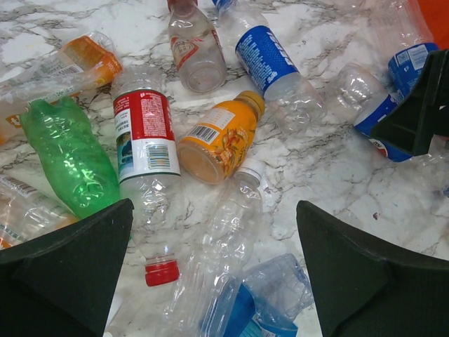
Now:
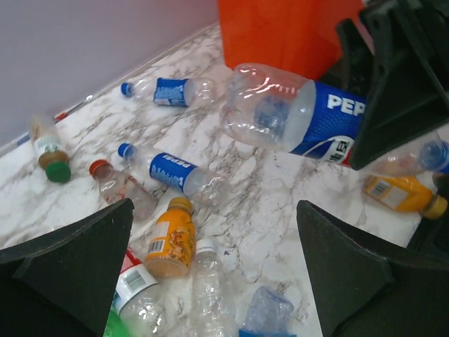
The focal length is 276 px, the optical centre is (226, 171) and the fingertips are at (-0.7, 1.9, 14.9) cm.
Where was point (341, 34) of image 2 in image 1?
out of view
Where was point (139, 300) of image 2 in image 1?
[153, 182]
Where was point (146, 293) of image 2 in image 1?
[162, 178]
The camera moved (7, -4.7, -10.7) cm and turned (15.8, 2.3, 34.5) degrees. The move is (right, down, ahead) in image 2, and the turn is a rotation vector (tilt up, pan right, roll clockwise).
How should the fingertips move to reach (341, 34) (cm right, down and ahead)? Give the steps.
In image 1: out of view, so can't triangulate
Estimated depth ~ 25.0 cm
Right of the camera ~ 10.5 cm
Down from the camera ~ -12.6 cm
Offset = (right, down, depth) - fingertips = (10.5, -12.6, 25.0) - (-0.7, 1.9, 14.9) = (11.2, -14.5, 10.1) cm
Is that point where the fingertips would close? no
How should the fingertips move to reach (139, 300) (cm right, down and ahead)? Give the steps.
In image 1: (153, 182)
Lens distortion: small
With the camera's turn undone = (153, 182) rotated by (-15.8, -2.3, -34.5) degrees = (180, 304)
Shift in x = 180 - 139 = 41 px
Pixels from centre = 180 - 226 = -46 px
Depth = (focal length * move right - pixels from centre * move ahead) / shift = (276 * 7 - (-46) * (-10.7)) / 41 = (1932 - 492.2) / 41 = 1439.8 / 41 = 35.1 cm
Right of the camera ~ -11.2 cm
Down from the camera ~ 16.6 cm
Offset = (right, down, depth) - fingertips = (-11.2, 16.6, 35.1) - (-0.7, 1.9, 14.9) = (-10.5, 14.7, 20.2) cm
Is that point where the fingertips would close? no
